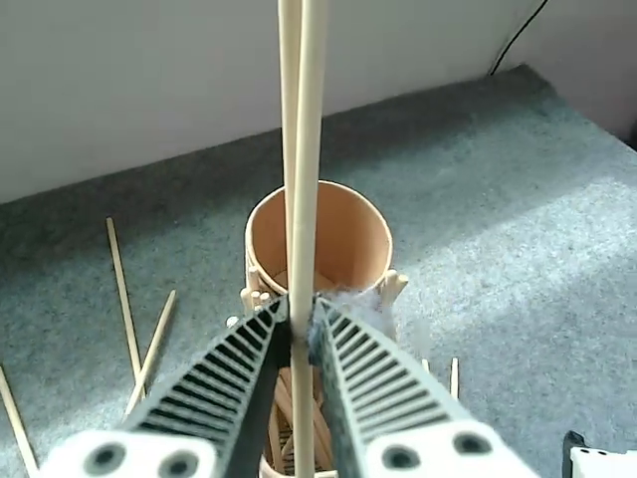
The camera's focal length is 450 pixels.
the spot at [400, 452] distance from viewpoint = 7.6 centimetres
camera depth of the spot at [201, 420] = 8.6 centimetres
straight-line distance the spot at [400, 452] to the spot at [201, 420] = 3.7 centimetres
